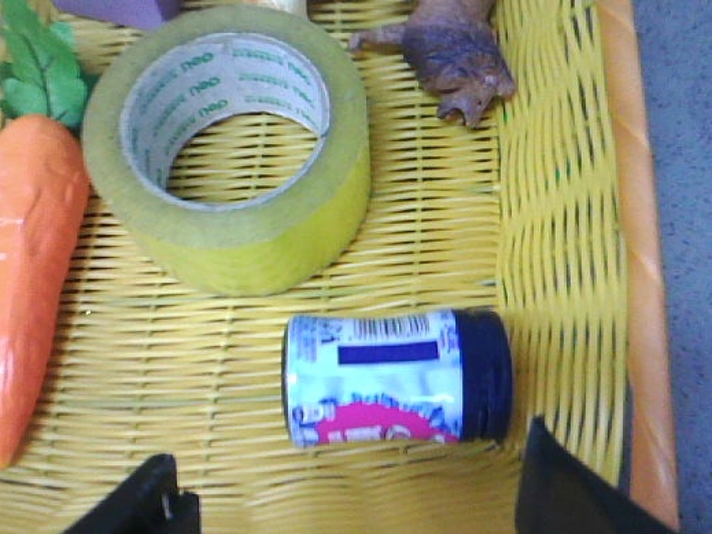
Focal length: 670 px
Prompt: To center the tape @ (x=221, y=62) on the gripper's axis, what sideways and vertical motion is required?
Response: 5.5 centimeters left, 6.9 centimeters up

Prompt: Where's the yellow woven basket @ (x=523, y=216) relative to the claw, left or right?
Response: Right

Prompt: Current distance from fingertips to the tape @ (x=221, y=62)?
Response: 22.6 centimeters

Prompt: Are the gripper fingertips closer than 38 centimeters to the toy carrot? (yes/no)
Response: Yes

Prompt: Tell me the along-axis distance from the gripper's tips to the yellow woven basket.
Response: 18.3 centimeters

